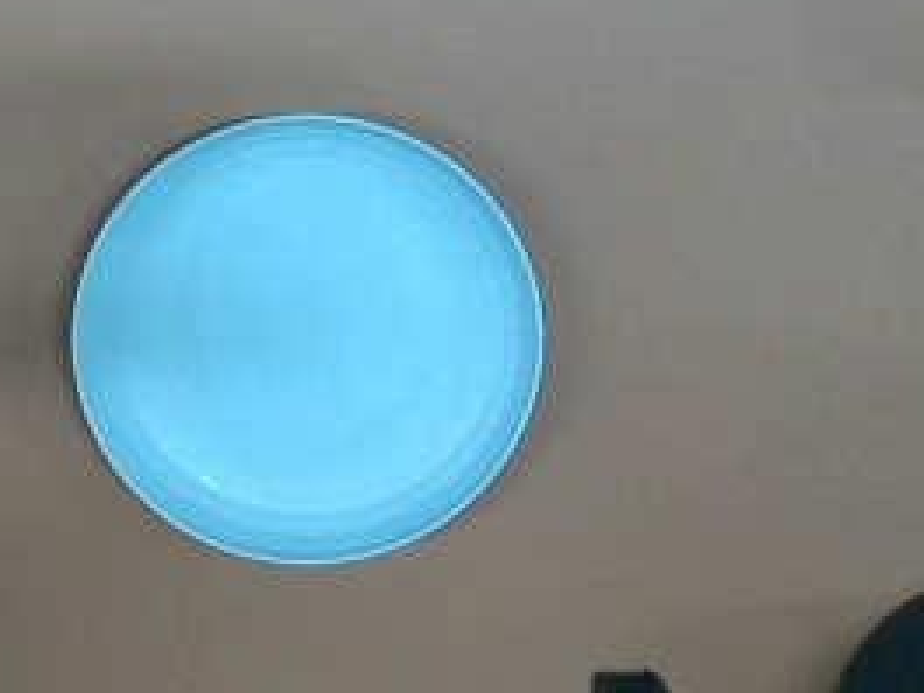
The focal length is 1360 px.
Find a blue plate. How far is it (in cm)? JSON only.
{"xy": [306, 337], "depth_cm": 60.1}
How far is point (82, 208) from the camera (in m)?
0.596
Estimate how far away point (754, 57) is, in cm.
57.7
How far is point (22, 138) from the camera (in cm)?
59.1
